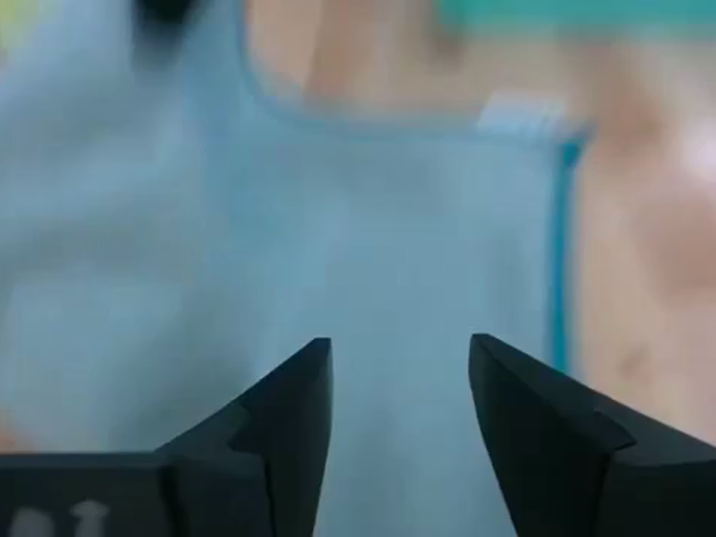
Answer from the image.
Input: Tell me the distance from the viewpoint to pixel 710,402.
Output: Roughly 14.3 centimeters.
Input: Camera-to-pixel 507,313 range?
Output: Roughly 16.3 centimeters.
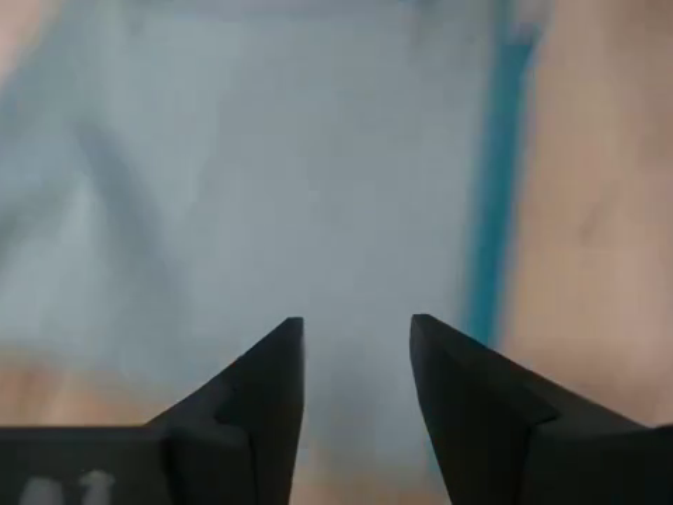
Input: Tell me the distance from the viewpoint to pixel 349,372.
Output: Roughly 13.4 centimeters.
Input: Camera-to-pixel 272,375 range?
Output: Roughly 7.3 centimeters.
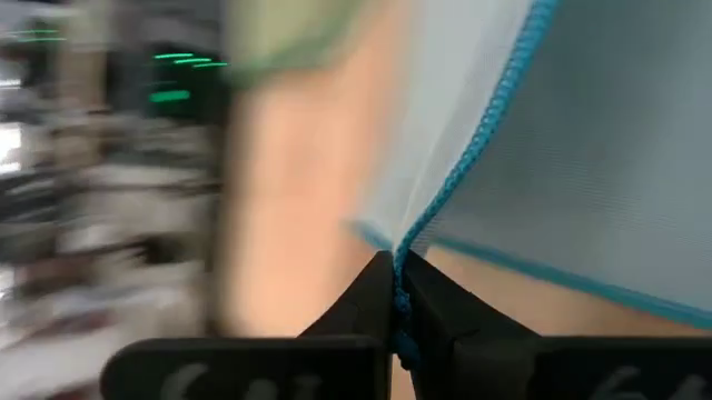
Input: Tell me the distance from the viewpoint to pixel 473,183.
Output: Roughly 17.4 centimeters.
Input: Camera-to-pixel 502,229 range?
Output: Roughly 16.2 centimeters.
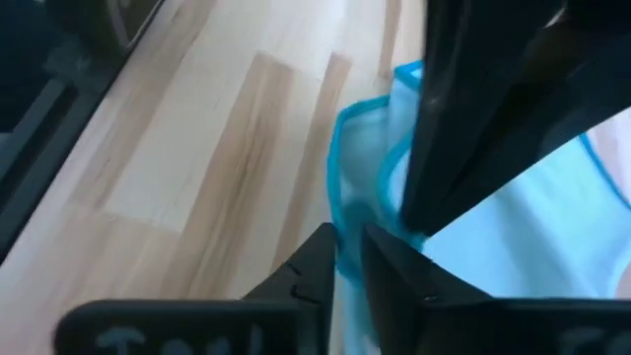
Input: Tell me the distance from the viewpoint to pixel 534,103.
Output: Roughly 7.7 centimeters.
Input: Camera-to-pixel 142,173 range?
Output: Roughly 14.3 centimeters.
